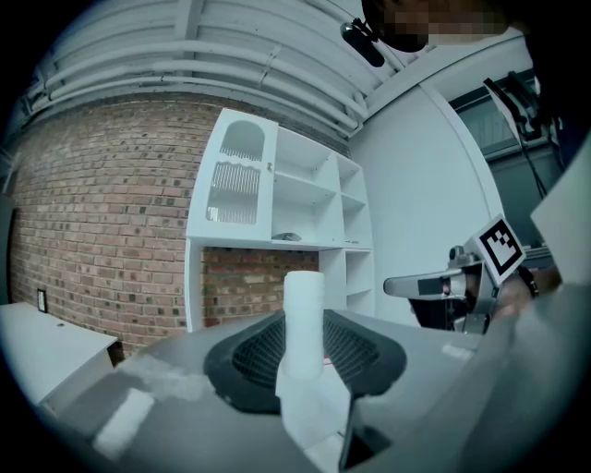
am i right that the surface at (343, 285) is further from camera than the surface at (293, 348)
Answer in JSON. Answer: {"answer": true}
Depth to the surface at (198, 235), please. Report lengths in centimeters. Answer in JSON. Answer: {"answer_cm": 39.7}
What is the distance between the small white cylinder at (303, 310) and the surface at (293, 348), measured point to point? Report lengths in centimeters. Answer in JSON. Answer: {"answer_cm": 3.8}
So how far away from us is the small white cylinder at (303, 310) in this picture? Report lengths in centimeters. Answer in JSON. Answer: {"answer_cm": 9.9}
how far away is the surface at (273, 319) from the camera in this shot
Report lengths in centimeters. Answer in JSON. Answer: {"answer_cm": 9.7}
